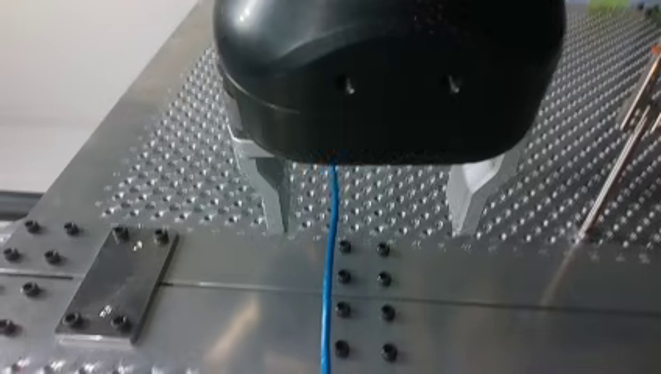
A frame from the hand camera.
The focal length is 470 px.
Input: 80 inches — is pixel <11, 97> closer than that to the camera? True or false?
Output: true
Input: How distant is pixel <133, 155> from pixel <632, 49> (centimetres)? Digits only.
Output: 71.7
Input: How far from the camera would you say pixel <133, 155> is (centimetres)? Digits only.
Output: 44.9
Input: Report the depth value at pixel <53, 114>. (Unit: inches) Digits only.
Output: 65.5
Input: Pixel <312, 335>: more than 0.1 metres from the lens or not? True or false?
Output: true
